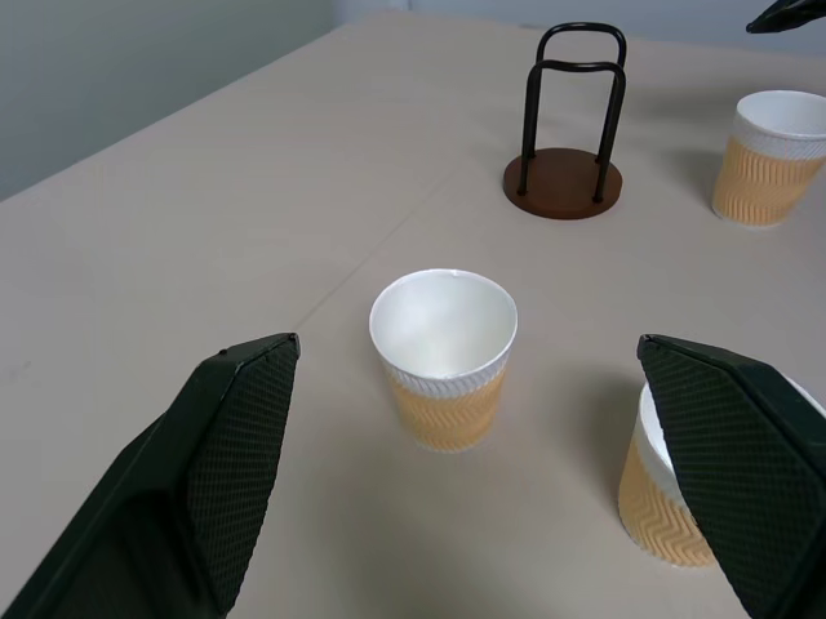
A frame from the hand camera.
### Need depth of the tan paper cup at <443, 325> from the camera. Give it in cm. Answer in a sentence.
From the lens, the tan paper cup at <443, 325> is about 27.6 centimeters away.

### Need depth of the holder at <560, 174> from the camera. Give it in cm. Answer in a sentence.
From the lens, the holder at <560, 174> is about 44.8 centimeters away.

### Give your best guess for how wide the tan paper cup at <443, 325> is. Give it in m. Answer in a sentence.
Width-wise, the tan paper cup at <443, 325> comes in at 0.064 meters.

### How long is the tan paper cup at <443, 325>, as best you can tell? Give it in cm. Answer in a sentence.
In real life, the tan paper cup at <443, 325> is about 9.2 centimeters long.

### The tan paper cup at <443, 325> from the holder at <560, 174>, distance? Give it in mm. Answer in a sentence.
The estimated distance from the holder at <560, 174> to the tan paper cup at <443, 325> is 243 millimeters.

